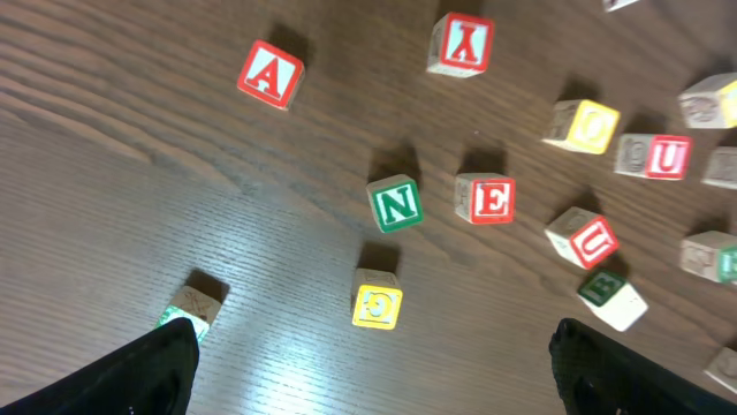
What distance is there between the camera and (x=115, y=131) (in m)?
0.24

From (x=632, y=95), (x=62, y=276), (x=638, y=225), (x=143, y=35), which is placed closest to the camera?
(x=143, y=35)

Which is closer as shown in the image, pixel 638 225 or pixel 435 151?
pixel 435 151

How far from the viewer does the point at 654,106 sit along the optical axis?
281mm

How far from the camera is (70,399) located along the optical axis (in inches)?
2.33

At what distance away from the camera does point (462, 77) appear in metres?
0.26

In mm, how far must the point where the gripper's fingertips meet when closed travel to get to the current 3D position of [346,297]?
194

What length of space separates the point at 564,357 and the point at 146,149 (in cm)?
25.9

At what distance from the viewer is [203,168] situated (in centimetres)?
25.1

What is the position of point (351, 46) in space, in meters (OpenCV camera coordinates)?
(-0.013, -0.106, 0.246)

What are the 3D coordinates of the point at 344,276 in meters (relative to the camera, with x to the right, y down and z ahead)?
(-0.020, 0.051, 0.281)

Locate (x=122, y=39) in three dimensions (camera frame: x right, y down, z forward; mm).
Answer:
(-154, -104, 228)

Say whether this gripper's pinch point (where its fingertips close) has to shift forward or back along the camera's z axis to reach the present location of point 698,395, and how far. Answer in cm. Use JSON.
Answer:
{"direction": "back", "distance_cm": 3.5}

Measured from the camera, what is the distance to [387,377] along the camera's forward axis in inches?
11.96

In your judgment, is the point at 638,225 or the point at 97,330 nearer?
the point at 97,330

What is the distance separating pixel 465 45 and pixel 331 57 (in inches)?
3.39

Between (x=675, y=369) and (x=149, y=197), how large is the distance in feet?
1.52

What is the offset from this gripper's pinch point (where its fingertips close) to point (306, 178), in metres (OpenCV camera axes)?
(-0.044, -0.054, 0.166)

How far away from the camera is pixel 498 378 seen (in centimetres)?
31.8

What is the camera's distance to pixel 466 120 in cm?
26.7

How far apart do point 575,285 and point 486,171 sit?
12.7 cm

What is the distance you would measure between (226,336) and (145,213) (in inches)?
4.15

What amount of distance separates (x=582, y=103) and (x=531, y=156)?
50 millimetres

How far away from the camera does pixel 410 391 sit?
1.015ft

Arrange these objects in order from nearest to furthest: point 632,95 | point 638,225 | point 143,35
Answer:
point 143,35, point 632,95, point 638,225

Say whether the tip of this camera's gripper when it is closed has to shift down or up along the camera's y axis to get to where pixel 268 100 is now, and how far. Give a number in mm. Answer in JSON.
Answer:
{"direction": "up", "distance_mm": 96}

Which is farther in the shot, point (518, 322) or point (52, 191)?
point (518, 322)
